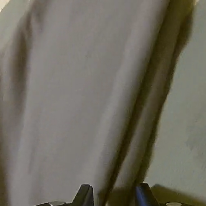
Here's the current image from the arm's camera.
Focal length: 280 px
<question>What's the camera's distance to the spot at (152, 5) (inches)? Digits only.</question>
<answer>6.3</answer>
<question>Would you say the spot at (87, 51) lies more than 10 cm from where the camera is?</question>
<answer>Yes.</answer>
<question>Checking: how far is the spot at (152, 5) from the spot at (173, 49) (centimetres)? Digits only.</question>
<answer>2.9</answer>
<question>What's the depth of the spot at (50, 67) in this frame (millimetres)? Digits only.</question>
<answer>229</answer>
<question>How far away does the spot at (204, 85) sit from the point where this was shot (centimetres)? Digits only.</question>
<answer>14.4</answer>
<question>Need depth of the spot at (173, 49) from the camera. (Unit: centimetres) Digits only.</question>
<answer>15.9</answer>
